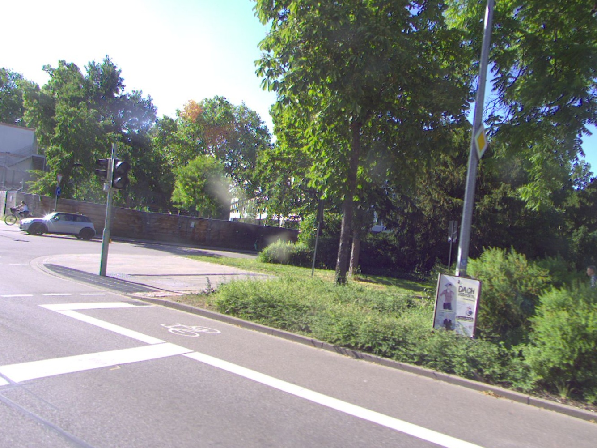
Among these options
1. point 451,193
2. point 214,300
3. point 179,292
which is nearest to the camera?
point 214,300

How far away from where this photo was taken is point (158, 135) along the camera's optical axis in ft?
212

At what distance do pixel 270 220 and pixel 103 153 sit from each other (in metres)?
16.0

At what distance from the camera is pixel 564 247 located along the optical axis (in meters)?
23.8

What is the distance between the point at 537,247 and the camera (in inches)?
972

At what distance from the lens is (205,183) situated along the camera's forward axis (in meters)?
39.2

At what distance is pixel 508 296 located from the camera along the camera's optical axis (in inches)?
275

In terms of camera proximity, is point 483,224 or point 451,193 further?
point 451,193

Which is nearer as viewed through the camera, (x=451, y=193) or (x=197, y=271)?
(x=197, y=271)

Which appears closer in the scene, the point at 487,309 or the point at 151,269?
the point at 487,309

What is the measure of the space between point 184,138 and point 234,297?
5288 centimetres

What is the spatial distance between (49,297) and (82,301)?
70 centimetres

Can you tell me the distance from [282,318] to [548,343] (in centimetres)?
422

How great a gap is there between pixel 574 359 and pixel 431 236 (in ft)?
61.8

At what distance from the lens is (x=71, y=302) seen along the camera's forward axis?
8.29 m

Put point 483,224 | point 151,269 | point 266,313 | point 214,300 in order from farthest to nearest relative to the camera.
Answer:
point 483,224 → point 151,269 → point 214,300 → point 266,313

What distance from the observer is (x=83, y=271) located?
12.9 m

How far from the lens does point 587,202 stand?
37221mm

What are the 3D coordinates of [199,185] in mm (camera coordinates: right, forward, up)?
(-7923, 36691, 2996)

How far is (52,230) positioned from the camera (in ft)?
85.9

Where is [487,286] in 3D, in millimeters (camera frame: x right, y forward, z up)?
(3242, 7298, -1033)

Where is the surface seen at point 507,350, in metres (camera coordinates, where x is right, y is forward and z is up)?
(3.01, 6.05, -1.75)

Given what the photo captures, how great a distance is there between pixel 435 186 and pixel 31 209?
27996mm
